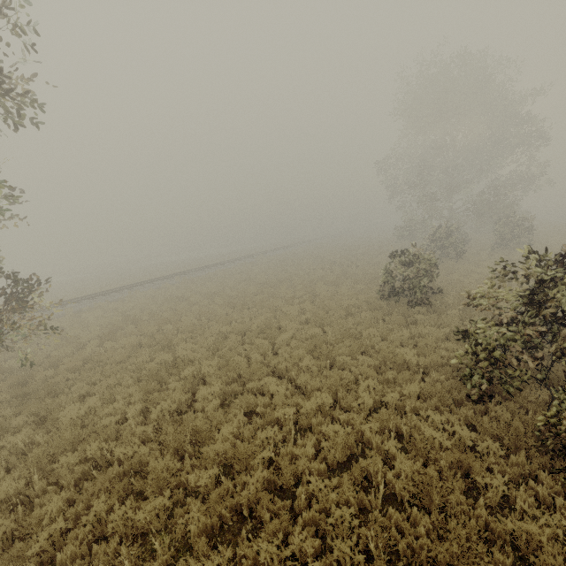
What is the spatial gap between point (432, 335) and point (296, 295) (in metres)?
9.13

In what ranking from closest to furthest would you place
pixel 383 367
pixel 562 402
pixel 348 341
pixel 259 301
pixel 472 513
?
pixel 472 513
pixel 562 402
pixel 383 367
pixel 348 341
pixel 259 301

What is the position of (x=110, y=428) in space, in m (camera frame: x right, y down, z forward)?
(-4.14, 3.50, 6.81)

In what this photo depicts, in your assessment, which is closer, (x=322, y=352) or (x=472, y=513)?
(x=472, y=513)

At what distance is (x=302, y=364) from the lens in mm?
8867

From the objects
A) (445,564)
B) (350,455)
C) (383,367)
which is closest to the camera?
(445,564)

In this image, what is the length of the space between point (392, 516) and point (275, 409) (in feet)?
11.1

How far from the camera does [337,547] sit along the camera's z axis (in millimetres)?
3891

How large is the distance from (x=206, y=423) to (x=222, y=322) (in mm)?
7313

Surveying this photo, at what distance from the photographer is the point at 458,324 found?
10898 mm

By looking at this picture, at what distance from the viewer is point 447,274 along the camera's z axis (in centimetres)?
1794

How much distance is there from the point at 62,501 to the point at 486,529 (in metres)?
7.26

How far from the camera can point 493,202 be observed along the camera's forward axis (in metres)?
27.7

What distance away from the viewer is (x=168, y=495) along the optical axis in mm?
5027

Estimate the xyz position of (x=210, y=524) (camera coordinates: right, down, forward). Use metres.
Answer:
(-1.20, 3.97, 4.64)

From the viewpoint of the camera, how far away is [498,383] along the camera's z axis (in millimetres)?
7070

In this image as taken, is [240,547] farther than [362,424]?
No

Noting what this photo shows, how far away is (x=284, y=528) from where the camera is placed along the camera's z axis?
4.42 metres

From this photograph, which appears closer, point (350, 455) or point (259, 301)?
point (350, 455)

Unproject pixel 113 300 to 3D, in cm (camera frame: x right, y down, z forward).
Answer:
(-1431, 146, 2391)

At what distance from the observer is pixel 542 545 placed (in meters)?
3.68
